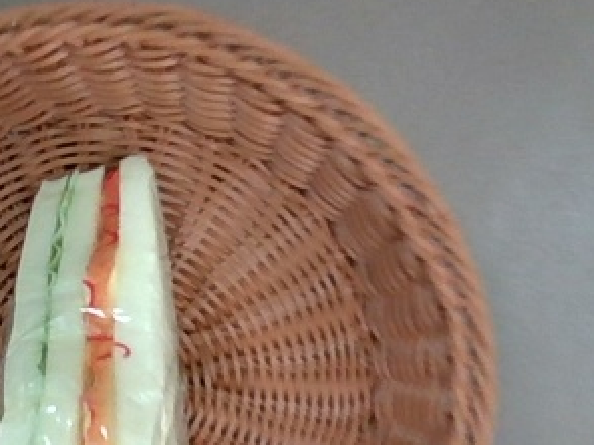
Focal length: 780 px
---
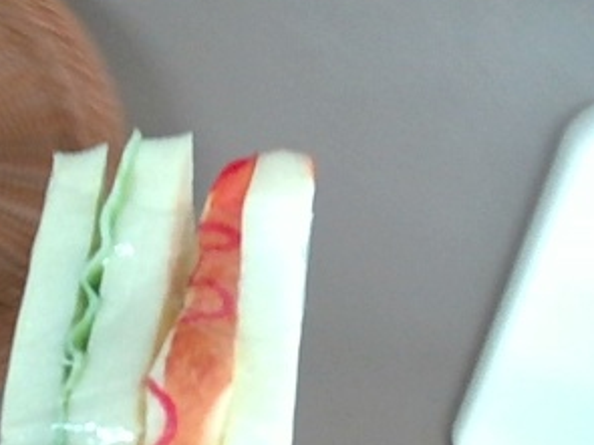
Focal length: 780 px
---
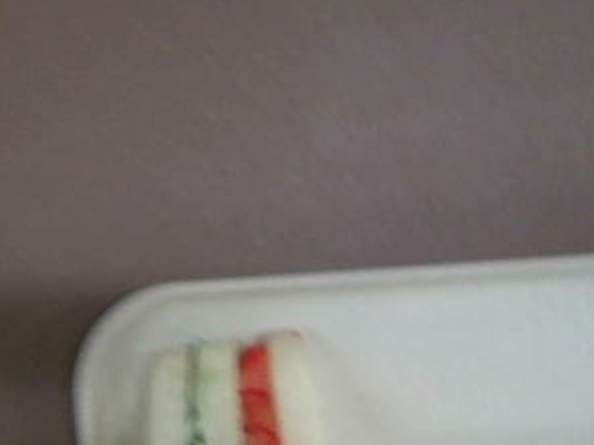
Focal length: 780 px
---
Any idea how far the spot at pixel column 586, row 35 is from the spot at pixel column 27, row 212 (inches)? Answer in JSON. {"answer_in": 7.7}
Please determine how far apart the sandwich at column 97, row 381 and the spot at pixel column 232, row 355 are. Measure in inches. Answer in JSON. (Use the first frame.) {"answer_in": 3.8}
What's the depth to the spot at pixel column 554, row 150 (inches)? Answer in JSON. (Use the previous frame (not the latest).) {"answer_in": 20.0}
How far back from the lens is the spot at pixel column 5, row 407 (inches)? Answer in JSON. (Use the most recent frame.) {"answer_in": 9.7}
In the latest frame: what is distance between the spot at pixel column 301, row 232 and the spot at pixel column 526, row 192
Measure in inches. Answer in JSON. {"answer_in": 3.0}
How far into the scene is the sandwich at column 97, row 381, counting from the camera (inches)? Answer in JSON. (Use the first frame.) {"answer_in": 9.3}
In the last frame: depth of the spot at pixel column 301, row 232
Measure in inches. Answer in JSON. {"answer_in": 10.2}
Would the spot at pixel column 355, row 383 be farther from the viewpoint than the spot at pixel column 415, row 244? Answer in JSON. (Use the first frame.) {"answer": true}
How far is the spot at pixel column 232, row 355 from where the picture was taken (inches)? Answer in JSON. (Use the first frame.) {"answer_in": 12.8}
